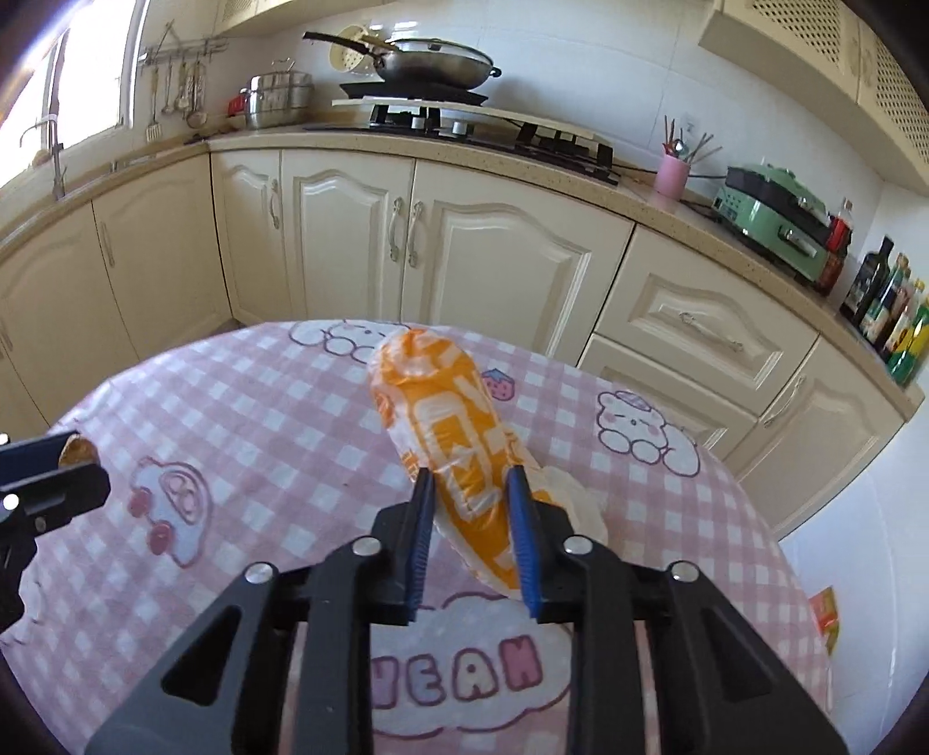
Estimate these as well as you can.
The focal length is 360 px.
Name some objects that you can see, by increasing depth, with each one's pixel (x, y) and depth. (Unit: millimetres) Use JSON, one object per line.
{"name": "white kitchen cabinet", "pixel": [672, 305], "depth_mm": 531}
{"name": "white kitchen cabinet", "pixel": [718, 425], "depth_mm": 609}
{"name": "white kitchen cabinet", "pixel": [523, 265], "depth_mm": 617}
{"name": "pink cup", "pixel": [672, 175], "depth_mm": 685}
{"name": "black gas stove", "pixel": [561, 149], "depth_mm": 691}
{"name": "white kitchen cabinet", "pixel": [344, 214], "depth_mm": 704}
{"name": "white kitchen cabinet", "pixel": [247, 198], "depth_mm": 793}

